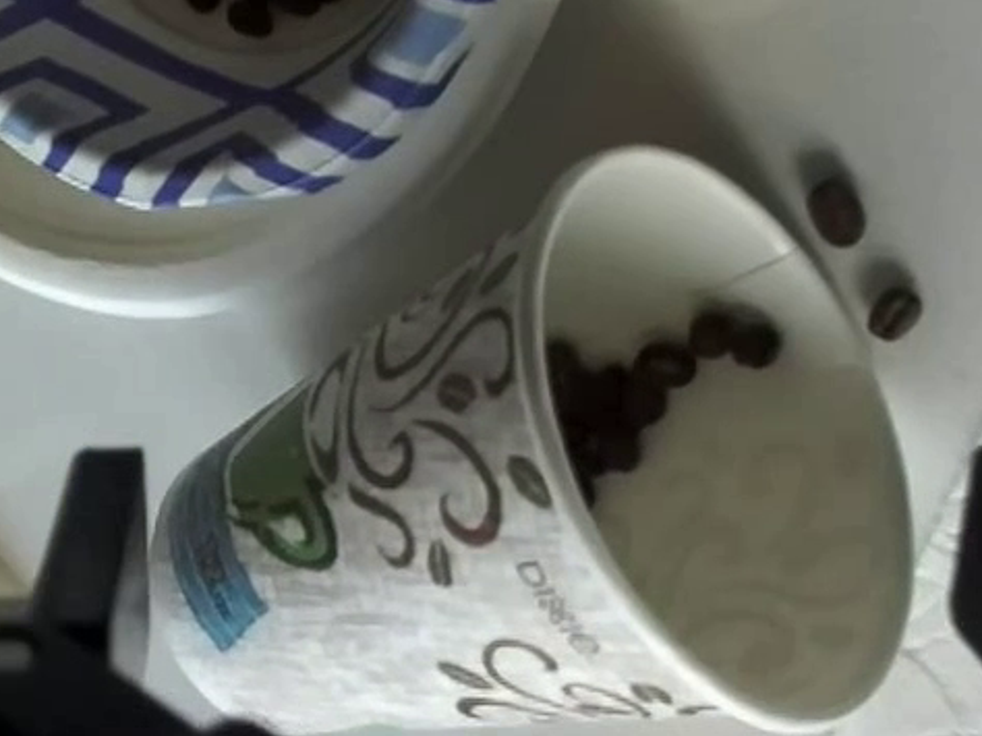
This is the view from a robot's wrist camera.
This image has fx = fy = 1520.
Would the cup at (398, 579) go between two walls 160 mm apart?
Yes
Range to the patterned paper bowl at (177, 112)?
The camera is 294 mm from the patterned paper bowl at (177, 112).
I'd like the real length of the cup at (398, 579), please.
Around 115 mm, longest side.
